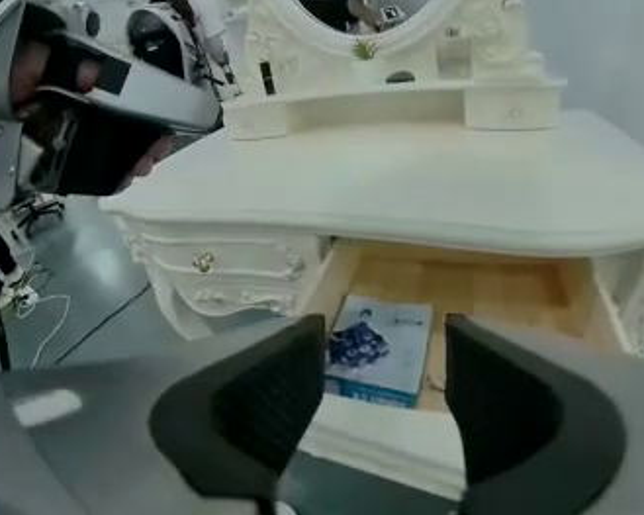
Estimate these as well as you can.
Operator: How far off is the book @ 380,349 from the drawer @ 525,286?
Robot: 207 mm
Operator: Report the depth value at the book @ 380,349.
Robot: 336 mm
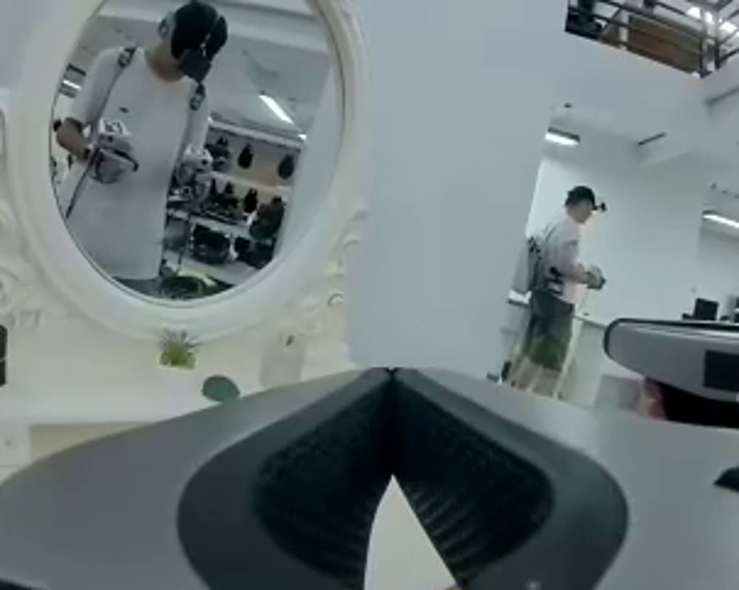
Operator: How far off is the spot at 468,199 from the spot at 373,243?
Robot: 277 mm
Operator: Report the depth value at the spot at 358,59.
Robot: 564 mm
